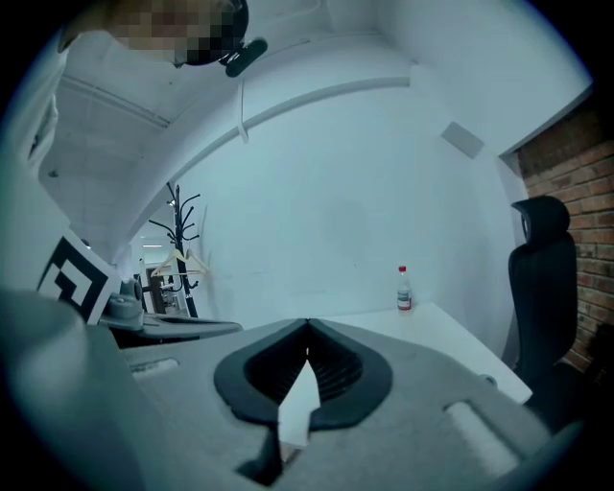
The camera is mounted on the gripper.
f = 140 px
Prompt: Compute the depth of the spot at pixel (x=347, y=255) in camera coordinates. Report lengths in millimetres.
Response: 725 mm.

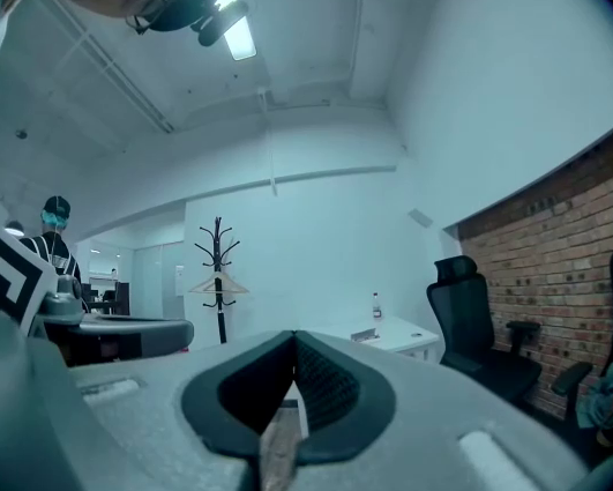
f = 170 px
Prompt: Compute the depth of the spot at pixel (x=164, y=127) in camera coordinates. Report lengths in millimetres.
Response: 1828 mm.

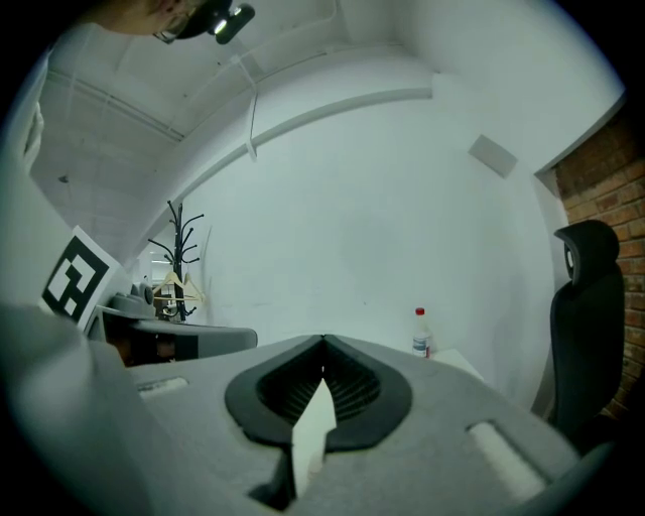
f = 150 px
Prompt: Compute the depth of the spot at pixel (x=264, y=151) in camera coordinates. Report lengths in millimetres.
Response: 916 mm.

